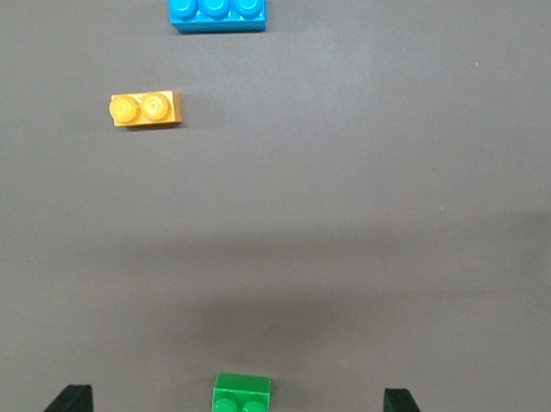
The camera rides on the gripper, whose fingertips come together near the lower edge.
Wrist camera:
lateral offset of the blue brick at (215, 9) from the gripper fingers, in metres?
Lining my fingers up with the blue brick at (215, 9) takes a sideways move of 0.045m left.
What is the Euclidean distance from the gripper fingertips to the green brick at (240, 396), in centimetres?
The green brick at (240, 396) is located 40.3cm from the end effector's fingertips.
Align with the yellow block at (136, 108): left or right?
Relative to the end effector, the yellow block at (136, 108) falls on the left.
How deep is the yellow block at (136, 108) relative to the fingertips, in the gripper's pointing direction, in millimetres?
The approach-axis offset between the TCP and the yellow block at (136, 108) is 350mm.
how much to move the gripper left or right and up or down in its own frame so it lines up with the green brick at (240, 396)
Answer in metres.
In the tool frame, pointing the fingers straight at the green brick at (240, 396) calls for a shift of 0.025m left and 0.173m down.
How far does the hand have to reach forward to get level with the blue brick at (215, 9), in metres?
Ignoring sideways offset, the blue brick at (215, 9) is ahead of the fingertips along the gripper's pointing direction by 0.329m.
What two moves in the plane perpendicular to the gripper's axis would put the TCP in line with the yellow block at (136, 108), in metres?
To center the yellow block at (136, 108) on the tool axis, the gripper moves 0.128m left and 0.138m up.
